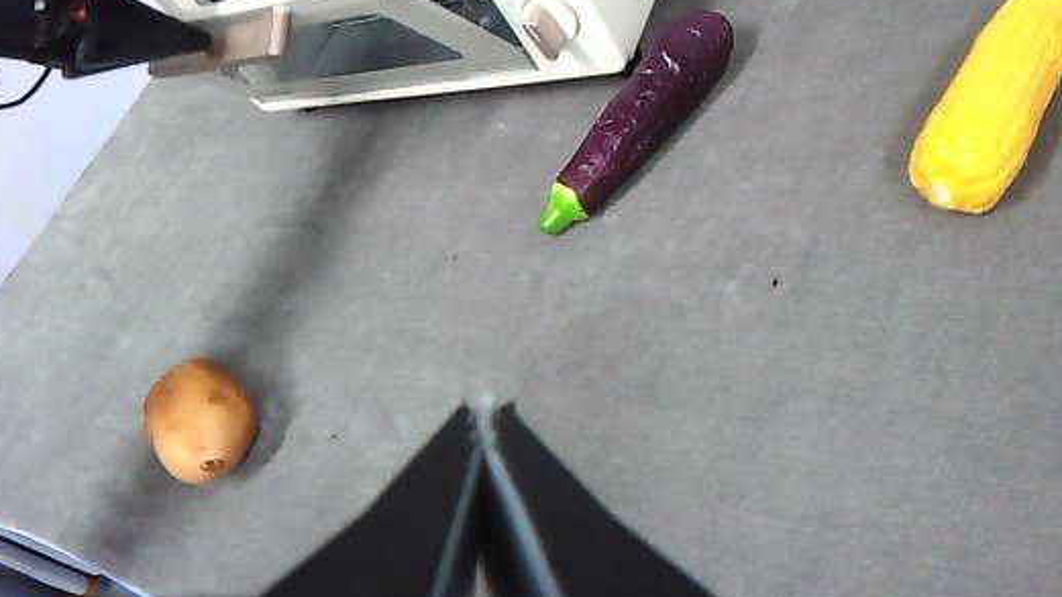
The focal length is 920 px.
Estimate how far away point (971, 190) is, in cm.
40.8
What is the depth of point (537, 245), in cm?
56.4
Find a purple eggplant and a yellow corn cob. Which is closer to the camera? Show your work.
Purple eggplant: at (685, 62), depth ≈ 54.2 cm
Yellow corn cob: at (975, 139), depth ≈ 40.7 cm
Compare the depths: 40.7 < 54.2
Closer: yellow corn cob
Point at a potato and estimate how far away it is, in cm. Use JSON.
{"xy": [200, 418], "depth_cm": 55.3}
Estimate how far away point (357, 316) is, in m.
0.613
